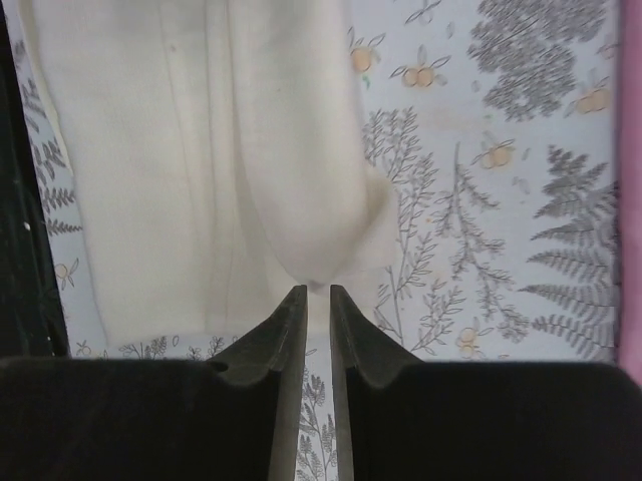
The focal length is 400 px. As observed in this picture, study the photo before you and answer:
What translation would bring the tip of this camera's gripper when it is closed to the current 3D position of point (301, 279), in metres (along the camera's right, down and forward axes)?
(-0.010, 0.000, 0.074)

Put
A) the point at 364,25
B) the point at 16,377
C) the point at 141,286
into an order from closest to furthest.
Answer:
1. the point at 16,377
2. the point at 364,25
3. the point at 141,286

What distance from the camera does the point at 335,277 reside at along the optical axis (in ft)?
0.731

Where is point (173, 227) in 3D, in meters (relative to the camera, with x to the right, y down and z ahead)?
(-0.087, -0.010, 0.231)

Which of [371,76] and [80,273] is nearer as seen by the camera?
[371,76]

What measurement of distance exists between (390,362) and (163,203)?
192mm

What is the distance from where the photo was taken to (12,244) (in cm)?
23.7

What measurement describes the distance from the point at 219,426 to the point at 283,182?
0.616 ft

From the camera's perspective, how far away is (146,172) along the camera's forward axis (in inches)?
8.97

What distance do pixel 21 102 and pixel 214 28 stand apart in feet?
0.396

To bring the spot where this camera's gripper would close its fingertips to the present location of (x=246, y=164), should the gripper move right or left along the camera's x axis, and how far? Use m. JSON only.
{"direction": "left", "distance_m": 0.042}

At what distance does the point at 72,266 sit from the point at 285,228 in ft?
0.438

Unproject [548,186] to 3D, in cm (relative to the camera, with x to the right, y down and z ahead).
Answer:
(12.8, -3.3, 22.0)

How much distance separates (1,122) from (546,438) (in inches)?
11.69

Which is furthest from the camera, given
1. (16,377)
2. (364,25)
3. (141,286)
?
(141,286)

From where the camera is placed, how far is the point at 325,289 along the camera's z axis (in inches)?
8.81

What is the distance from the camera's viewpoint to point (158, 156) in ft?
0.742

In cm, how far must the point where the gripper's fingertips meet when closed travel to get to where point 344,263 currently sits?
7.1

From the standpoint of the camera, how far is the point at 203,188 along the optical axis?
228mm

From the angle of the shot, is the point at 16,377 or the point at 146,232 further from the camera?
the point at 146,232

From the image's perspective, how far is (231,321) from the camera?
23.7 centimetres

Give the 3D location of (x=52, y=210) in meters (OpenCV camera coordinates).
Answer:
(-0.161, -0.020, 0.233)

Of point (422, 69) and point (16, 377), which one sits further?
point (422, 69)

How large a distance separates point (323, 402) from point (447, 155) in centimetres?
16.4

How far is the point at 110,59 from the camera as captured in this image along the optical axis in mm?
220

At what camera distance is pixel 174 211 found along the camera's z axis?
0.230 metres

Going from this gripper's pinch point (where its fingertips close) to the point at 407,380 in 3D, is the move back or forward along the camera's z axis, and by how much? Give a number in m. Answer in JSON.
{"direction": "back", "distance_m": 0.112}
